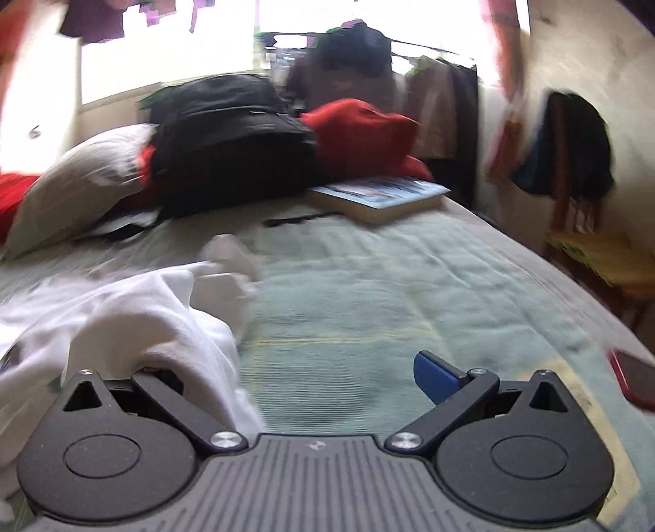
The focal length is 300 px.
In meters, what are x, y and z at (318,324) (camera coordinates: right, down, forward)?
(0.000, 0.038, 0.267)

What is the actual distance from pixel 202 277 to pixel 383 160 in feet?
2.161

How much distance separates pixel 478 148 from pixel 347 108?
124.3 centimetres

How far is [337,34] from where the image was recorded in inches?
48.21

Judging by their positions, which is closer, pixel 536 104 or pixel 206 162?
pixel 206 162

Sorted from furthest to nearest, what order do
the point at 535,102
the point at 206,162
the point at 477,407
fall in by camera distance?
the point at 535,102 > the point at 206,162 > the point at 477,407

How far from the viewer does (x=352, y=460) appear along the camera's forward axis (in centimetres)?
4.9

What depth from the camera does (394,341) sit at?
249 mm

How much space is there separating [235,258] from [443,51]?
204.1 centimetres

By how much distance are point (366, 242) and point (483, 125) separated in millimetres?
1778

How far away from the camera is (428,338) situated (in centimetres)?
25.1

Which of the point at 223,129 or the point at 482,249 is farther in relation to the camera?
the point at 223,129

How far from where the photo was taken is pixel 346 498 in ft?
0.131

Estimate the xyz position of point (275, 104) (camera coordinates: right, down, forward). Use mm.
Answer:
(-92, -378, 570)

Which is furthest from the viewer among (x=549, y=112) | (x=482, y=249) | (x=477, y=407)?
(x=549, y=112)

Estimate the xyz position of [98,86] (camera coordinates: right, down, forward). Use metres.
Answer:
(-1.836, -1.625, 1.632)

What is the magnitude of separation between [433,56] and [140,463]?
7.064 feet

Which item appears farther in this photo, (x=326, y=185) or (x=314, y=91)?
(x=314, y=91)

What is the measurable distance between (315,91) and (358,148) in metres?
1.004

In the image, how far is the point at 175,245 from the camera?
16.76 inches

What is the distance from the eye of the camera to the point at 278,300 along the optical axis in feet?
0.976

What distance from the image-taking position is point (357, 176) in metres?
0.747

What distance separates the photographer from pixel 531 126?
3.898 feet
